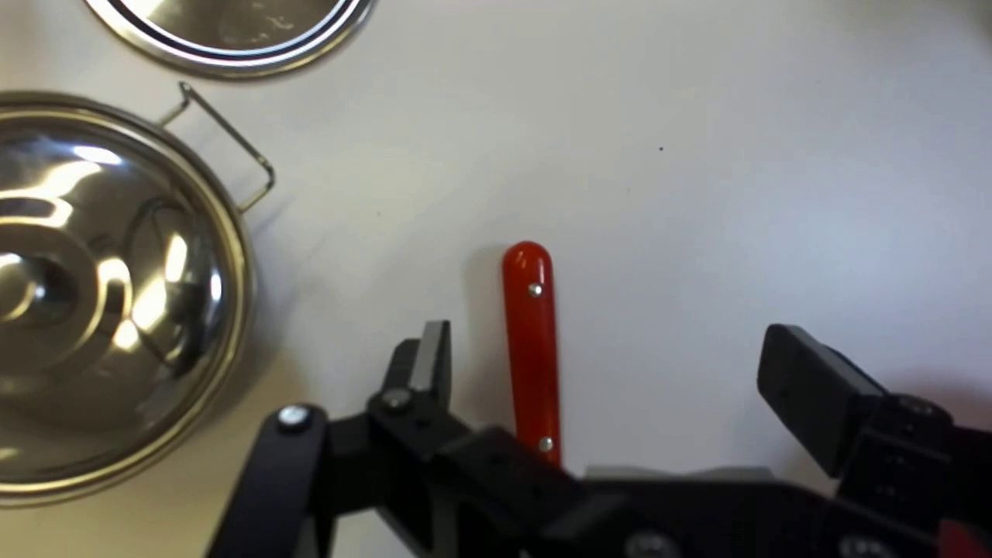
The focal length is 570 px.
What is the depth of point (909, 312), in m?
0.23
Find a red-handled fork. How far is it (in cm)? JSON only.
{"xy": [532, 342], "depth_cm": 19.6}
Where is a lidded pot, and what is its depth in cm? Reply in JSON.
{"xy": [117, 302], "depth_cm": 14.9}
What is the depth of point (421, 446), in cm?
10.2
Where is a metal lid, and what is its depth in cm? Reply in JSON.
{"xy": [233, 39], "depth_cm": 19.4}
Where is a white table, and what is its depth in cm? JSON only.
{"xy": [659, 233], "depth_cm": 21.7}
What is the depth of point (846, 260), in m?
0.23
